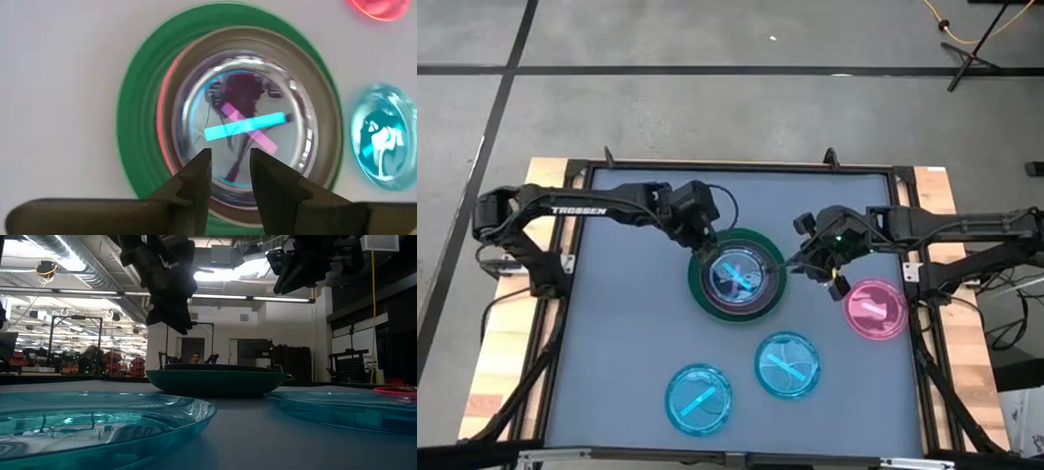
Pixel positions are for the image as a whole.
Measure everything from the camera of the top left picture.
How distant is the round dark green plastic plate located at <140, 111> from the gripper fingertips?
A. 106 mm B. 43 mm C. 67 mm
A.
